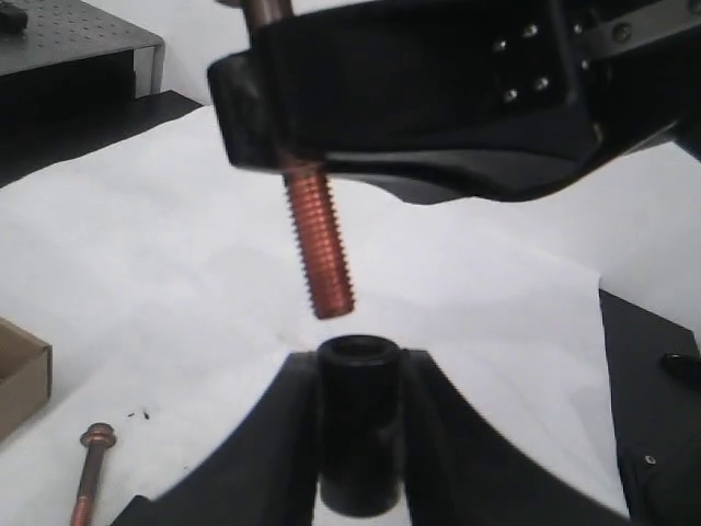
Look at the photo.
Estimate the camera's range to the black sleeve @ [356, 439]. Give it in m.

Approx. 0.103 m

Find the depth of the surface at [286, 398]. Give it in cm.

Approx. 9.4 cm

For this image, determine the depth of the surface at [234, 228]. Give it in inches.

Approx. 22.1 in

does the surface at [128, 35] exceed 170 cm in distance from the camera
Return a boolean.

False

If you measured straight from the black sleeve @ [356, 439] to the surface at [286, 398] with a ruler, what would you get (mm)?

Approx. 19 mm

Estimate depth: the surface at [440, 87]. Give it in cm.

Approx. 10.5 cm

